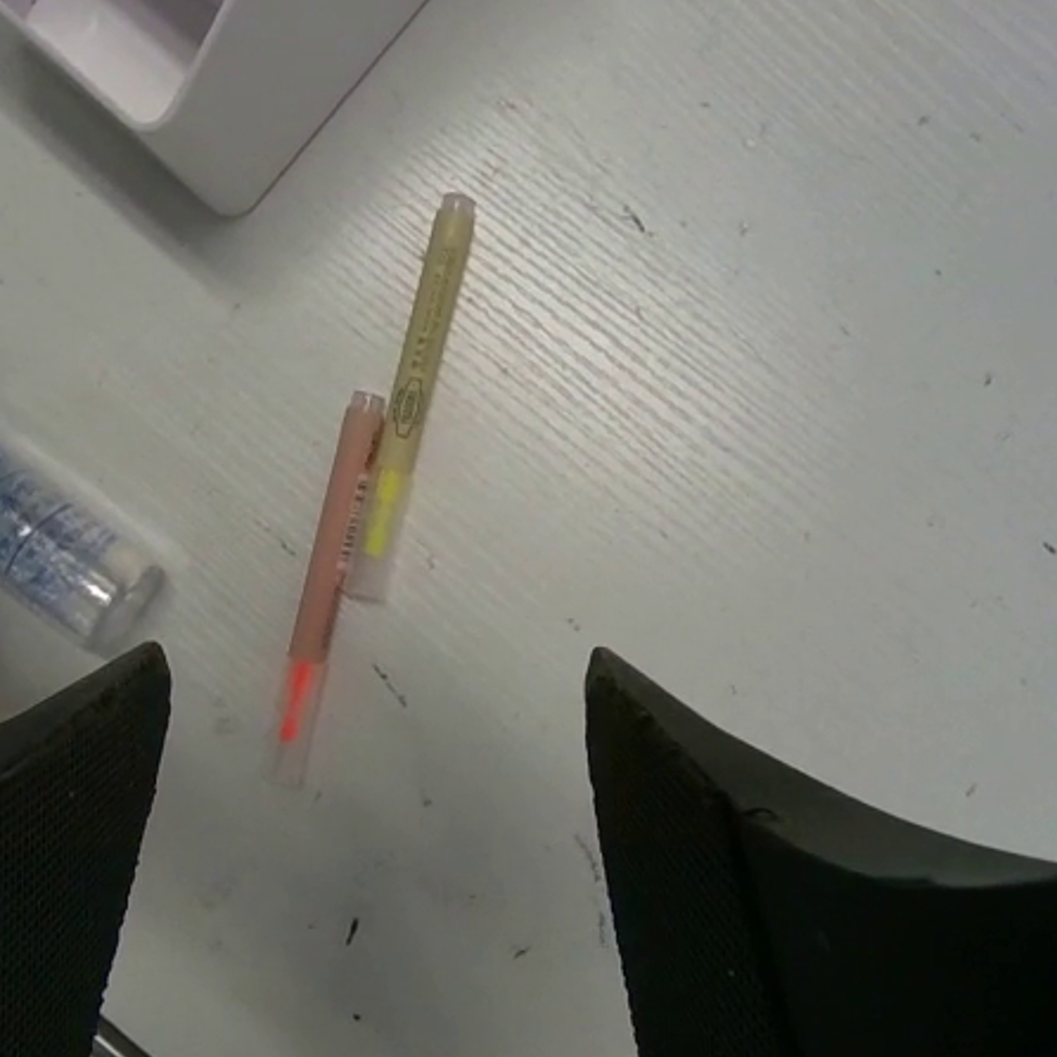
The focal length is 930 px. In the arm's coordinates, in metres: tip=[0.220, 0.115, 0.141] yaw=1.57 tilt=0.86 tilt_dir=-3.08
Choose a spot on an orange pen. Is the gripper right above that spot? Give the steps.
Orange pen: pixel (330, 560)
Spot straight below the gripper: (425, 607)
Error right in the picture ≈ -0.027 m
Error up in the picture ≈ 0.014 m
Picture right, in the arm's axes = (cos(yaw), sin(yaw)) = (cos(1.57), sin(1.57)) = (0.001, 1.000)
Picture up, in the arm's axes = (-sin(yaw), cos(yaw)) = (-1.000, 0.001)
Move = error right * picture right + error up * picture up = -0.027 * (0.001, 1.000) + 0.014 * (-1.000, 0.001) = (-0.014, -0.027) m
New position = tip + move = (0.220, 0.115) + (-0.014, -0.027) = (0.206, 0.088) m
Distance to move = sqrt((-0.014)^2 + (-0.027)^2) = 0.030 m
Lined up (within 0.02 m)? 0.030 >= 0.02, so no
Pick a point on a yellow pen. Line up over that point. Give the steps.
Yellow pen: pixel (451, 235)
Spot straight below the gripper: (425, 607)
Error right in the picture ≈ 0.007 m
Error up in the picture ≈ 0.108 m
Picture right, in the arm's axes = (cos(yaw), sin(yaw)) = (cos(1.57), sin(1.57)) = (0.001, 1.000)
Picture up, in the arm's axes = (-sin(yaw), cos(yaw)) = (-1.000, 0.001)
Move = error right * picture right + error up * picture up = 0.007 * (0.001, 1.000) + 0.108 * (-1.000, 0.001) = (-0.108, 0.007) m
New position = tip + move = (0.220, 0.115) + (-0.108, 0.007) = (0.112, 0.122) m
Distance to move = sqrt((-0.108)^2 + 0.007^2) = 0.108 m
Lined up before the move (within 0.02 m)? 0.108 >= 0.02, so no
